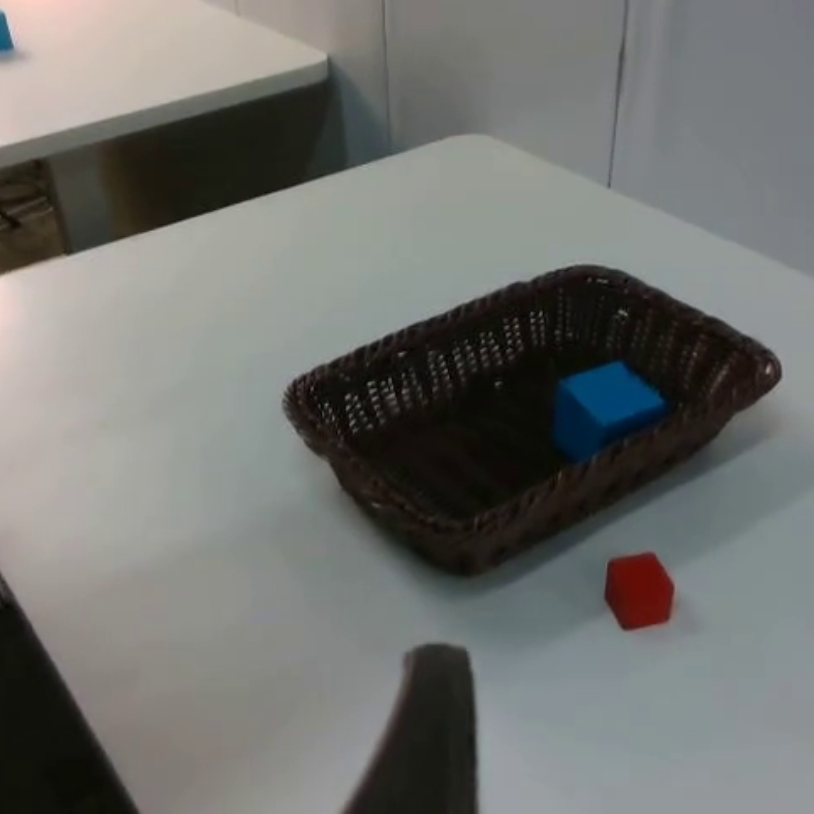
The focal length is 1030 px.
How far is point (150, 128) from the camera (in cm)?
125.9
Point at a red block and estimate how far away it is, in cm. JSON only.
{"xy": [640, 592], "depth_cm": 56.7}
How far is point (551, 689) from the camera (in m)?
0.549
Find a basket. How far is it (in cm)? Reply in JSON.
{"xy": [428, 419], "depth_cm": 72.6}
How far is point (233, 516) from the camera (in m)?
0.670
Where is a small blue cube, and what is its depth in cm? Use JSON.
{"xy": [606, 402], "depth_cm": 64.5}
